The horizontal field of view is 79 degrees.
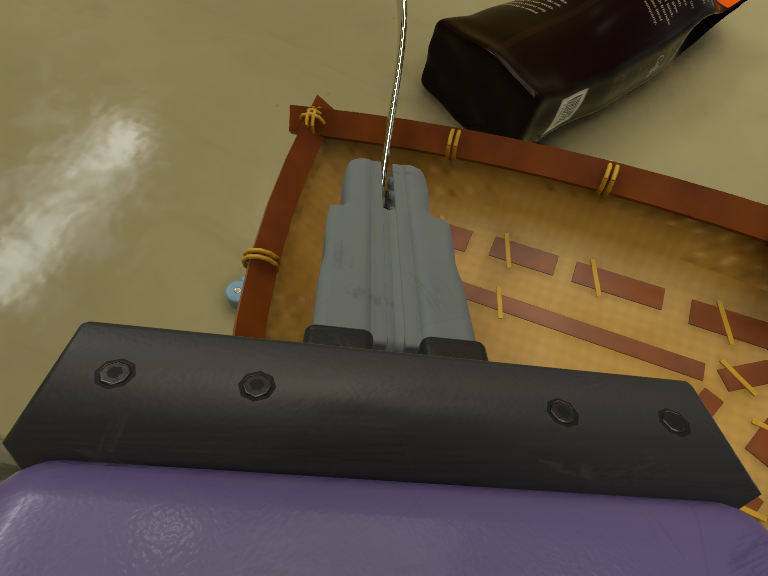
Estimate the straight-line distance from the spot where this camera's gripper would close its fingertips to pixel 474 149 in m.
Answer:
0.057

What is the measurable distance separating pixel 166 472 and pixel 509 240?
166 millimetres

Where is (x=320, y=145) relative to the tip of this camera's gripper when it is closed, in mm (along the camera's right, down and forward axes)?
(-26, -33, 47)

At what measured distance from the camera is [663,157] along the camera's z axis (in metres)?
0.404

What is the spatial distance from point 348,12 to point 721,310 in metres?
0.427

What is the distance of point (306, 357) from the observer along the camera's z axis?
6.6 cm

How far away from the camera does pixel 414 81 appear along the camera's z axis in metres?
0.416

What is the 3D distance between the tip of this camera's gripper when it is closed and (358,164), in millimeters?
18

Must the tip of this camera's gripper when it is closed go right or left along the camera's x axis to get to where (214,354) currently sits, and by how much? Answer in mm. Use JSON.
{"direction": "left", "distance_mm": 22}

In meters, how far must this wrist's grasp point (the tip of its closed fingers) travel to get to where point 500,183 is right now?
0.066

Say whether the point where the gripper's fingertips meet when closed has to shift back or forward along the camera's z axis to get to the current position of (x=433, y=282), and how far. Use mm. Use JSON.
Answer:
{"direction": "back", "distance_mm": 52}

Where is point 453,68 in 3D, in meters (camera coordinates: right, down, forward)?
(0.056, -0.177, 0.372)

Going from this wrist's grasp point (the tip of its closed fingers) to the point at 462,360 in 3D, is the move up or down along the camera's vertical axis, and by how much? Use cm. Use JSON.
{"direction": "down", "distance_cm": 4.0}

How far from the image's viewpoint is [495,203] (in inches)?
7.69

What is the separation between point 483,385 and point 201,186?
320 mm

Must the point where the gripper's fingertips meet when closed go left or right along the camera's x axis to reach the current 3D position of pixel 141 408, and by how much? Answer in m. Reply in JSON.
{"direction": "left", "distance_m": 0.028}

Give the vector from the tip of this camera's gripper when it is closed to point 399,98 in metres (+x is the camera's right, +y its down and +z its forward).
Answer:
(0.015, -0.137, 0.253)

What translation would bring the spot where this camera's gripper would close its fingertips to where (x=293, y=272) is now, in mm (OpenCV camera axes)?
(-34, 22, 29)

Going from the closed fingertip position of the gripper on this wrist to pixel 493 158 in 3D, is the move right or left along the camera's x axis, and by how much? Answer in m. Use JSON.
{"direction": "right", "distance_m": 0.045}

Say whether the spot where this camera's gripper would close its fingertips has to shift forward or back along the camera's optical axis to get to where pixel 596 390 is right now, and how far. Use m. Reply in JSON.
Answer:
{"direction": "back", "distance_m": 0.080}
